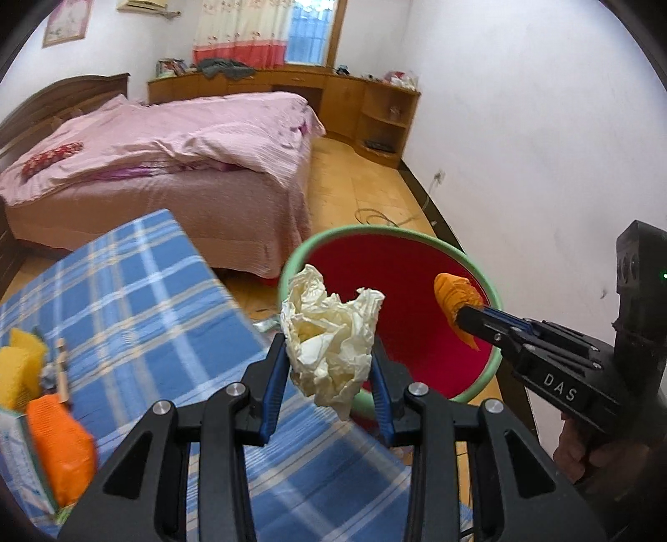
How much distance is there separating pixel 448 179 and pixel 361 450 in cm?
158.9

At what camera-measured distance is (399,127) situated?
2.13 metres

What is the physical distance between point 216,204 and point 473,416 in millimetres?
782

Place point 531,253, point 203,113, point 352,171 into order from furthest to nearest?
1. point 352,171
2. point 203,113
3. point 531,253

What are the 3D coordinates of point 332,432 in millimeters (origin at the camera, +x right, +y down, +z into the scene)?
(1, 117, 166)

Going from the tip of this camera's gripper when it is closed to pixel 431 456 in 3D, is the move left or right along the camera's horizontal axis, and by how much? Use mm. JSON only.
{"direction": "right", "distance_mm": 25}

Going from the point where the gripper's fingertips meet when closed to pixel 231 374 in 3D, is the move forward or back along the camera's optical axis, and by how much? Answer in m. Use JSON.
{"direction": "forward", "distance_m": 0.056}

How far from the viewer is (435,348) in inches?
14.22

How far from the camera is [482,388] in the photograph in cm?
18.7

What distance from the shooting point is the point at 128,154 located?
608mm

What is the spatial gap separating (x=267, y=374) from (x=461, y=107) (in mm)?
1729

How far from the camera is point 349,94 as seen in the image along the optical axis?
2.22m

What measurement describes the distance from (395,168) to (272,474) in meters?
2.50

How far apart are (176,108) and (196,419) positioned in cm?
209.7

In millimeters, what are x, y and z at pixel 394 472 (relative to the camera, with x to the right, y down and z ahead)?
(48, 146, 145)

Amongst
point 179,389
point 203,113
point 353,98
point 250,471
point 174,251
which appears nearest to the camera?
point 250,471

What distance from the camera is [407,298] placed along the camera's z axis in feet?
1.27

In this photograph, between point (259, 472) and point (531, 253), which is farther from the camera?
point (531, 253)

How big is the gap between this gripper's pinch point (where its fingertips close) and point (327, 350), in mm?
31

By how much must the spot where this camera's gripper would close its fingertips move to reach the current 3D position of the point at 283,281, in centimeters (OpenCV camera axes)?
(-4.3, -2.9, 10.2)

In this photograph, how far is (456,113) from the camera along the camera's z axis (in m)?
1.23

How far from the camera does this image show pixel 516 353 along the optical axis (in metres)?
0.10

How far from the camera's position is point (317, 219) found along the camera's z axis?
1.40 m

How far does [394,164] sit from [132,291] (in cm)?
242.1

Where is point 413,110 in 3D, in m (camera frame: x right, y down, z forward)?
(0.738, -1.459, 1.848)

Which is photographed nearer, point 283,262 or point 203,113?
point 283,262
